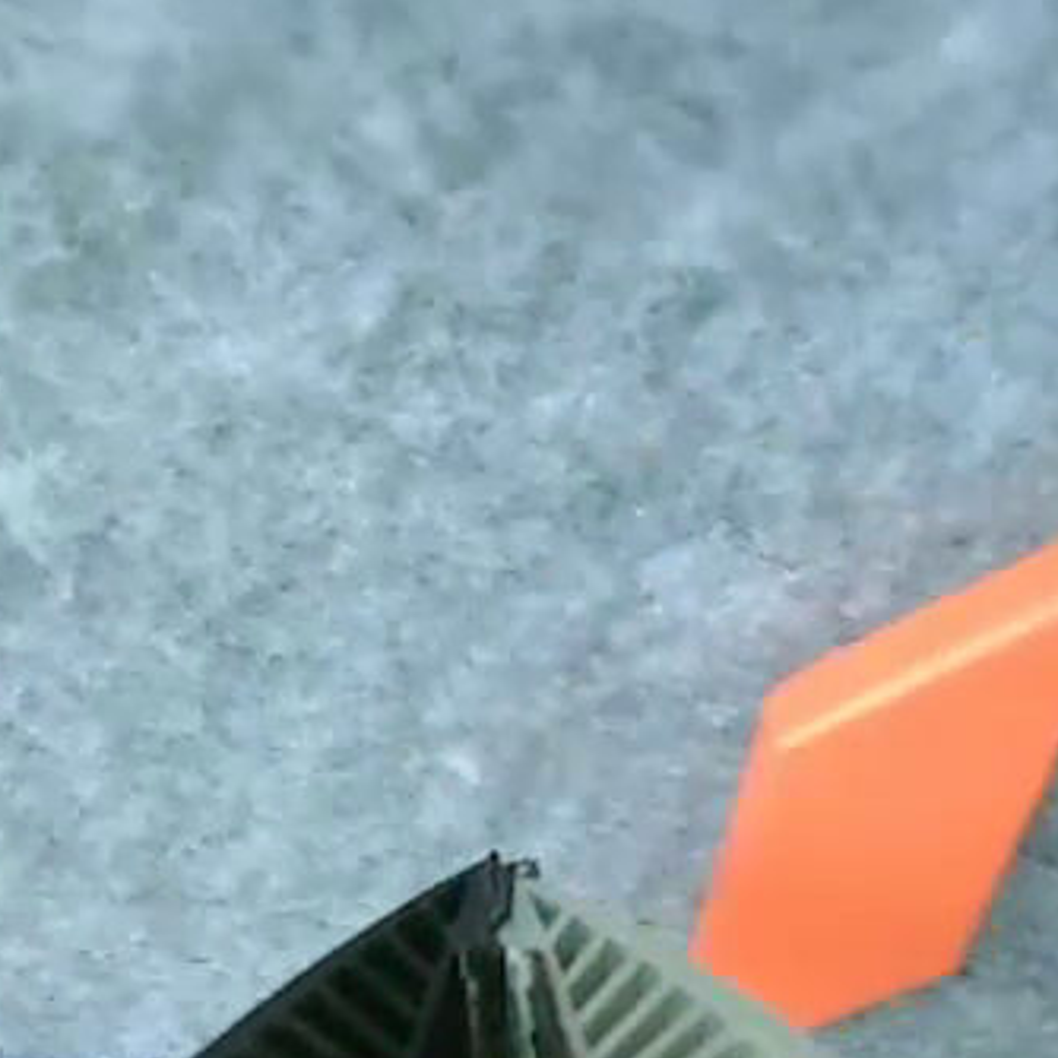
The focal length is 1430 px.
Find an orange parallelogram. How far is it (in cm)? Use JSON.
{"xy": [907, 758], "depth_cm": 12.4}
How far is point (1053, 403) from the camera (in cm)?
11.5
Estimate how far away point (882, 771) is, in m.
0.125
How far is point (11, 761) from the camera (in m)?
0.144
